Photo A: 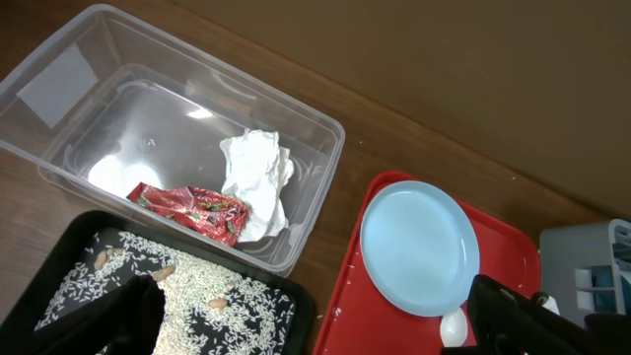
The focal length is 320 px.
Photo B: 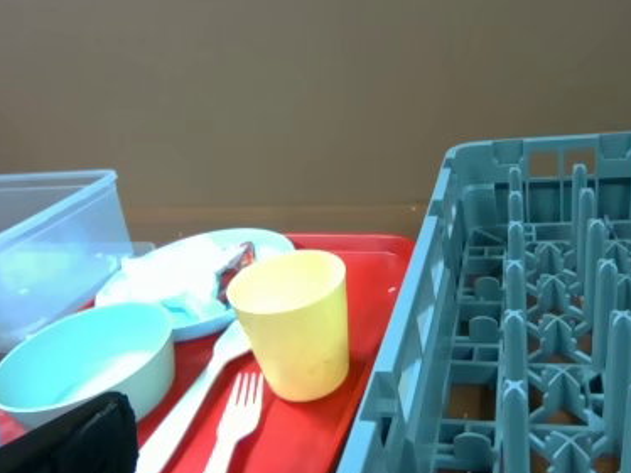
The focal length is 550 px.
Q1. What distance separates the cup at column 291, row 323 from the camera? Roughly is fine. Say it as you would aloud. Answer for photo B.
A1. thirty-three centimetres

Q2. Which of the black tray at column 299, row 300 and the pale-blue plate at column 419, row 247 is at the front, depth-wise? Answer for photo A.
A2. the black tray

